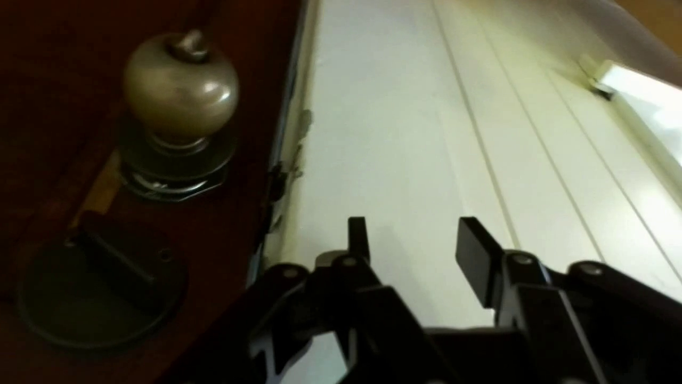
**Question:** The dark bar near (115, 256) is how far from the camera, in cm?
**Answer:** roughly 17.6 cm

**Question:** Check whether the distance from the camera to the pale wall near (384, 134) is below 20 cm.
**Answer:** no

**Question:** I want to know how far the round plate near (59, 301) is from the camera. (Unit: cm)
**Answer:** roughly 16.3 cm

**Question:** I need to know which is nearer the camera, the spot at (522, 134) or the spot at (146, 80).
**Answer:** the spot at (146, 80)

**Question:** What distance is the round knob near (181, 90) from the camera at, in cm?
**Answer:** roughly 18.6 cm

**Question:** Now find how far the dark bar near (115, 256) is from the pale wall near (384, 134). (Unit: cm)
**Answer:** roughly 17.7 cm

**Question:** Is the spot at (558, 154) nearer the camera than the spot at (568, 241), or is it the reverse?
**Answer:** the spot at (568, 241)

